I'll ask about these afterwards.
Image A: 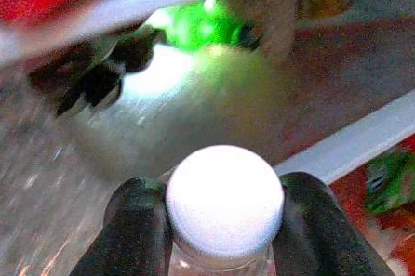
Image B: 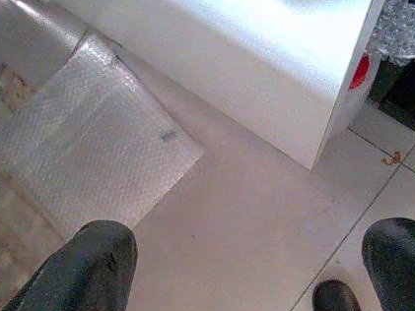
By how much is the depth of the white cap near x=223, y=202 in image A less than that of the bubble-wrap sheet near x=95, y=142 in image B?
24.3 in
